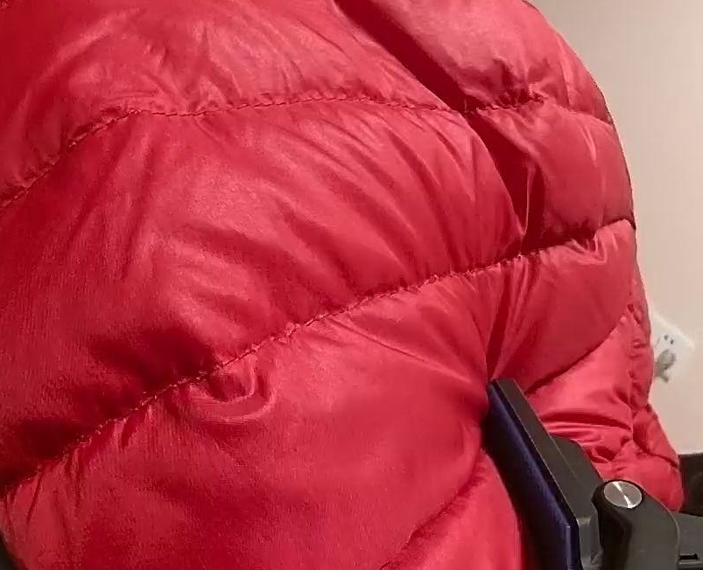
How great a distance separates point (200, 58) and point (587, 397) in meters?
0.106

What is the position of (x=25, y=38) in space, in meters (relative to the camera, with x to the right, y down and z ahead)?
(-0.054, -0.040, 0.070)

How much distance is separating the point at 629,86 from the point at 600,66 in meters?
0.101

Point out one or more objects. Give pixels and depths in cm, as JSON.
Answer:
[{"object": "red jacket", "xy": [245, 218], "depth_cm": 6.9}]

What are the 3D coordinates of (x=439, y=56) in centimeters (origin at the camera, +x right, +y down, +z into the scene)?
(1.8, -4.4, 9.8)

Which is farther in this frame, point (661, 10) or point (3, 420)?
point (661, 10)

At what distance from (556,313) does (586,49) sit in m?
1.357

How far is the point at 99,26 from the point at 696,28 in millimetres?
1409

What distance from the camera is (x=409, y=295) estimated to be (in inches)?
3.25

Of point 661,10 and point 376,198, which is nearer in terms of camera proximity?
point 376,198

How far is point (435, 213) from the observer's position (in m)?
0.087

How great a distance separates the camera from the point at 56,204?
0.066 meters

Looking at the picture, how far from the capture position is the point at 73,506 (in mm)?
59

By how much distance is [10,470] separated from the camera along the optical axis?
0.208 feet

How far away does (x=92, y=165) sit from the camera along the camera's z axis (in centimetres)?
6.6

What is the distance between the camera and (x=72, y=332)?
0.202 ft

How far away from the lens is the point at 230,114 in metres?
0.074
